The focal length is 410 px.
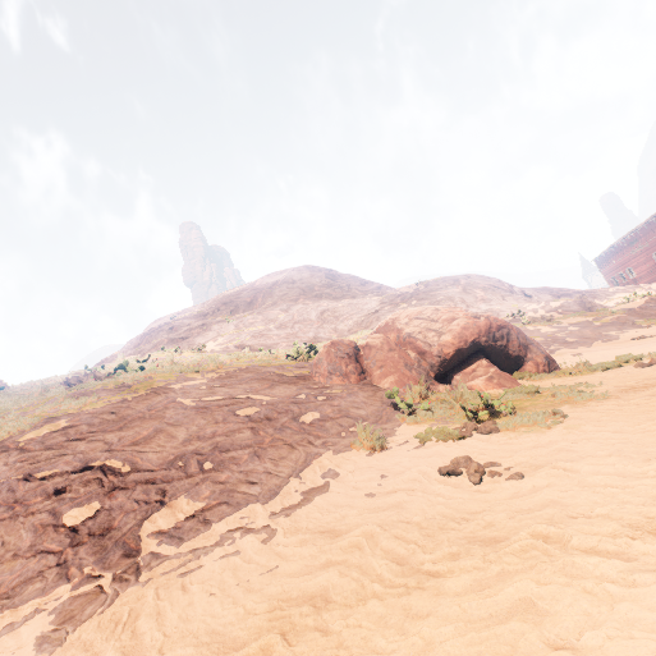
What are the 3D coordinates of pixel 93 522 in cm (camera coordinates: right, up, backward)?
(-267, -222, -453)

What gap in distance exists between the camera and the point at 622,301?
28626 mm

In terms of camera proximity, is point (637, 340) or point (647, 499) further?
point (637, 340)

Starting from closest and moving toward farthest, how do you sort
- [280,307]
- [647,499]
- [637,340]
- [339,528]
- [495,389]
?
[647,499] → [339,528] → [495,389] → [637,340] → [280,307]

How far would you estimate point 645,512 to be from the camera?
2.80 metres

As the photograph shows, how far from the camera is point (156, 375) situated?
10.1m

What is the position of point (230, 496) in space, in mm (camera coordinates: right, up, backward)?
(-1191, -2054, -4907)

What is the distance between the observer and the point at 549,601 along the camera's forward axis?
2219mm

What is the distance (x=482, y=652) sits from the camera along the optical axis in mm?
2001

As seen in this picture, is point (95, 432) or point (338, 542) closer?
point (338, 542)

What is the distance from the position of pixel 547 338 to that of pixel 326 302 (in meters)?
23.1

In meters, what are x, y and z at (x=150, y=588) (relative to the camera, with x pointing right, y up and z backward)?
(-1.53, -2.24, -3.44)

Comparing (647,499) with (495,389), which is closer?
(647,499)

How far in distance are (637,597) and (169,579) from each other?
11.1 ft

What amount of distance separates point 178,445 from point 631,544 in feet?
17.7

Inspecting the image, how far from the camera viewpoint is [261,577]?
337cm

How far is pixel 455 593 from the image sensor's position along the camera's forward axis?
258 centimetres

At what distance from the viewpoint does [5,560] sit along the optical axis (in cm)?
410

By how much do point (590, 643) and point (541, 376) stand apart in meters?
7.79

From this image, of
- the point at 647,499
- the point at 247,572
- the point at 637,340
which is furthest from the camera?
the point at 637,340

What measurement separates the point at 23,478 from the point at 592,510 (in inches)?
249

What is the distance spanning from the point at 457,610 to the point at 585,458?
2550 millimetres

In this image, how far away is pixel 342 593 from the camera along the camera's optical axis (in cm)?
290
